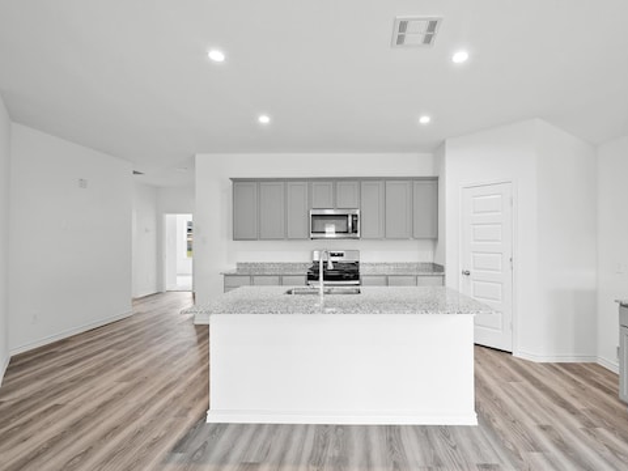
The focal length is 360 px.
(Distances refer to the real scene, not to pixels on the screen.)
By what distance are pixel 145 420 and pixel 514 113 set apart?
4.43m

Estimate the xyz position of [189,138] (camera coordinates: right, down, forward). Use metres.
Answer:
(-1.63, -1.30, 5.04)

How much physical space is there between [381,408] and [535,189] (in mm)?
2926

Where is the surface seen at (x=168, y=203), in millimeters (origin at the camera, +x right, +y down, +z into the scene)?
(-3546, -793, 9427)

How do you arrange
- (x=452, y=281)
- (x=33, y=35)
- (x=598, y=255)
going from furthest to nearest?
(x=452, y=281) → (x=598, y=255) → (x=33, y=35)

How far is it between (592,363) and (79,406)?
16.4ft

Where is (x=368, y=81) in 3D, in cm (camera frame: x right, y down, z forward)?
(49, -135, 313)

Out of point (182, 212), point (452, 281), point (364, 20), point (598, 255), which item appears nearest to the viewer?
point (364, 20)

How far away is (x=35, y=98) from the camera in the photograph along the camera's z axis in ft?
12.6

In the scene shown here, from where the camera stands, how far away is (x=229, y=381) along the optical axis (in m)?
2.80

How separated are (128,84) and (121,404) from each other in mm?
2747

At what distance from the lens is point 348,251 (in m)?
5.60

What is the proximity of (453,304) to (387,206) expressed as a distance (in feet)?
9.66

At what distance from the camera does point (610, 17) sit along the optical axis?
204 centimetres

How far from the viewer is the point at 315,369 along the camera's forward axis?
2.71 meters

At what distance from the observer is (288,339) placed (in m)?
2.75

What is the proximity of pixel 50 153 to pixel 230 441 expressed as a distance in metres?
4.54

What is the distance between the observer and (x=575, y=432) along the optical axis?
237 cm

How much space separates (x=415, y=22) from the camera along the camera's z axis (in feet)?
7.39

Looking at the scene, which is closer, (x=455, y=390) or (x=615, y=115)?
(x=455, y=390)

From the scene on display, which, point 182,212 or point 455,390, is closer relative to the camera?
point 455,390

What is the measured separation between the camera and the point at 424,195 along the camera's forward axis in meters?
5.20
